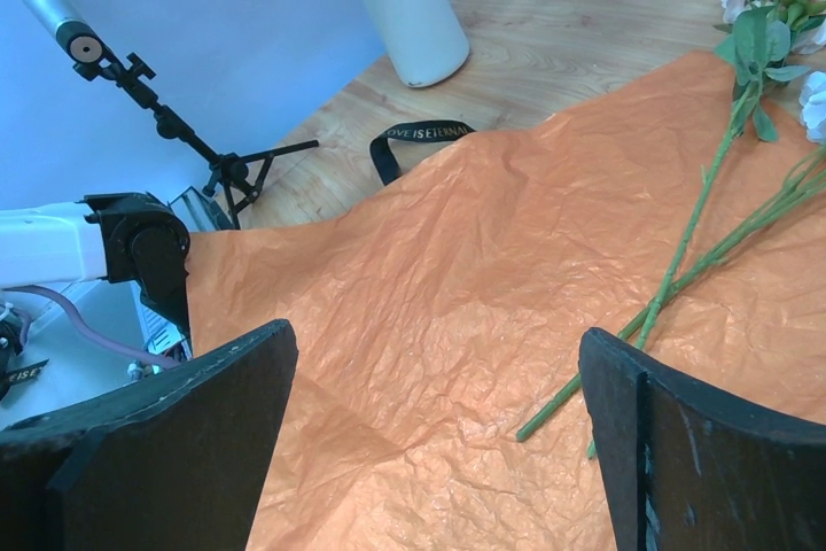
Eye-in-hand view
### Does the black strap at (428, 131) lie to the left of the claw here?
A: Yes B: No
A

### Does pushing the gripper 20 cm ahead make its fingertips overshoot the black strap at (428, 131)?
A: No B: Yes
A

### As the camera sees it, how much left or right, up or down, and forward or back does the paper at (441, 292) need to travel to get to the black strap at (428, 131)?
A: left: 1.8 cm / down: 17.4 cm / forward: 14.7 cm B: left: 1.8 cm / up: 17.4 cm / forward: 14.7 cm
B

